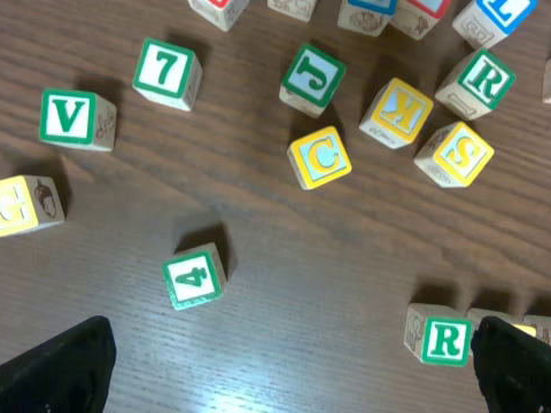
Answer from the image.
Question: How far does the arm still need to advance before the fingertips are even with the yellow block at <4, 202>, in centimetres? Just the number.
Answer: 12

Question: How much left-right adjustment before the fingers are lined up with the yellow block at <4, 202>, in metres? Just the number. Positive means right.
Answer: -0.16

